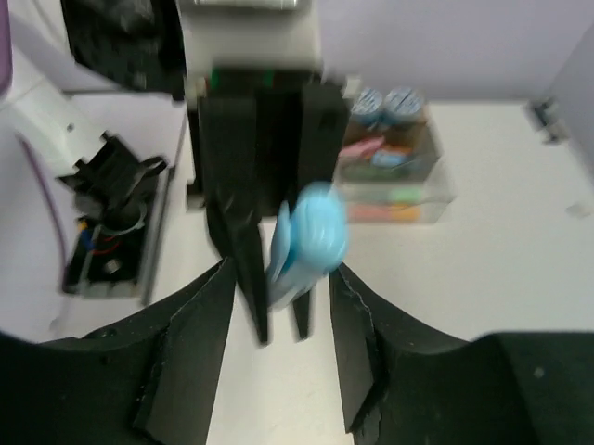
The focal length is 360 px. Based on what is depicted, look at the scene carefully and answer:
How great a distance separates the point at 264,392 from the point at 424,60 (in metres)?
0.638

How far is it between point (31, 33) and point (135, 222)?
39.8 centimetres

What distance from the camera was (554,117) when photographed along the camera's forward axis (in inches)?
27.86

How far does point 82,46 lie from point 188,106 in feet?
0.425

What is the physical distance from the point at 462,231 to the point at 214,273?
510 millimetres

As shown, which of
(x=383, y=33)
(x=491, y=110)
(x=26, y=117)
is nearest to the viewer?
(x=26, y=117)

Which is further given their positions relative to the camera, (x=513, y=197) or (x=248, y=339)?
(x=513, y=197)

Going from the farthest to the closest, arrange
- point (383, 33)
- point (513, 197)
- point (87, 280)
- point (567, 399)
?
1. point (383, 33)
2. point (513, 197)
3. point (87, 280)
4. point (567, 399)

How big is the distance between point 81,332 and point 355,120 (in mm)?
496

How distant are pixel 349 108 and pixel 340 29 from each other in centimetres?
55.8

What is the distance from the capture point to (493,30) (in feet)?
2.096

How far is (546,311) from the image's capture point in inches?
18.93

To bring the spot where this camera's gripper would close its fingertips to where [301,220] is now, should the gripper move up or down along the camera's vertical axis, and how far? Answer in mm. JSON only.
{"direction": "up", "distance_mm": 19}

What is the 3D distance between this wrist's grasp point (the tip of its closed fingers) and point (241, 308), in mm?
344

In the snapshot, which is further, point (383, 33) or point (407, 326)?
point (383, 33)

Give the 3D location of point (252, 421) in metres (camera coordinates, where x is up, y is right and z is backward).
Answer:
(-0.216, -0.049, -0.402)

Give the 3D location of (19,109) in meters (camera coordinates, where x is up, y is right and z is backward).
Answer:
(0.116, -0.271, -0.352)

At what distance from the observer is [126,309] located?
1.534ft

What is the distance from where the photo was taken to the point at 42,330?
1.480ft

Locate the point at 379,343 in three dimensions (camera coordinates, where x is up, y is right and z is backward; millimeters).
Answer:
(-22, 15, -69)

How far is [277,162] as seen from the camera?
0.604ft

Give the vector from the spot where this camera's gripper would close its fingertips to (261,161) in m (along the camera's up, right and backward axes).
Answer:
(0.050, -0.012, -0.033)

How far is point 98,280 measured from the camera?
1.583 feet

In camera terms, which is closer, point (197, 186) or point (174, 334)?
point (174, 334)

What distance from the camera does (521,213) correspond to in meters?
0.570

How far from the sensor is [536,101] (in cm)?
75.0

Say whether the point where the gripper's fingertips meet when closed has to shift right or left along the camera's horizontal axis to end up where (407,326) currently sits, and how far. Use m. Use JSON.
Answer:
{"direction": "right", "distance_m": 0.031}
